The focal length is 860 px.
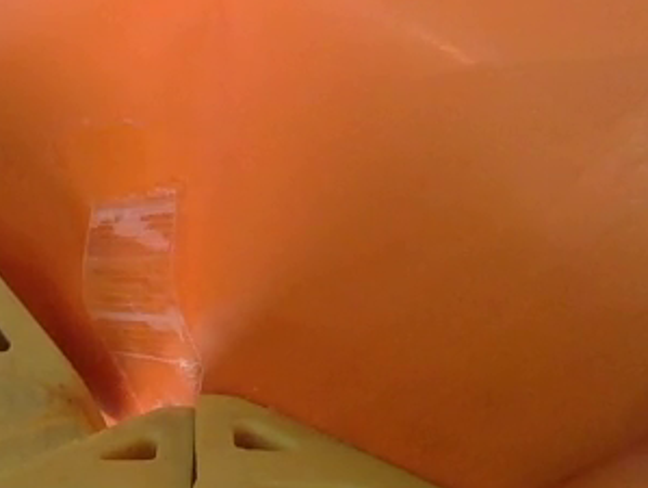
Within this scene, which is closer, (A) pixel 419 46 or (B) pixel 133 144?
(A) pixel 419 46

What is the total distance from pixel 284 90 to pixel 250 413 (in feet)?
0.113

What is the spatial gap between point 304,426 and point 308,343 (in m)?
0.012

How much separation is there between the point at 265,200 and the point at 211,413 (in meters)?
0.024

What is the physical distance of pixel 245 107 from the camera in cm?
7.6

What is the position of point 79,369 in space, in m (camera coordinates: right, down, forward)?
(-0.031, 0.016, 0.109)

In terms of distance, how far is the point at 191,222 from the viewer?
85 millimetres

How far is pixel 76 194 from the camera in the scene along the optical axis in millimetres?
98

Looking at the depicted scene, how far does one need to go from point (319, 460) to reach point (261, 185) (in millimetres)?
25

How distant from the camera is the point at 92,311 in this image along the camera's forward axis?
4.05 inches

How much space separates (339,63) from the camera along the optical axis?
0.069 metres

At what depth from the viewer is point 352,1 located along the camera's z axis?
67 mm

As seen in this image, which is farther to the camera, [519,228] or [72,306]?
[72,306]

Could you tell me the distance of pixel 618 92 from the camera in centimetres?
5.7

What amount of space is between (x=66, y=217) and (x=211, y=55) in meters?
0.035

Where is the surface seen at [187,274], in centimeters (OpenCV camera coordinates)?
(-1.4, 0.3, 8.8)

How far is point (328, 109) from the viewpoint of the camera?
0.231ft

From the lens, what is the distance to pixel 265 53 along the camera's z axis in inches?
2.87

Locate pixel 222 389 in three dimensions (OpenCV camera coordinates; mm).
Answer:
(-11, 15, 91)

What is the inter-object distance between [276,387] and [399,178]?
2.8 cm

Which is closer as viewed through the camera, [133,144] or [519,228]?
[519,228]
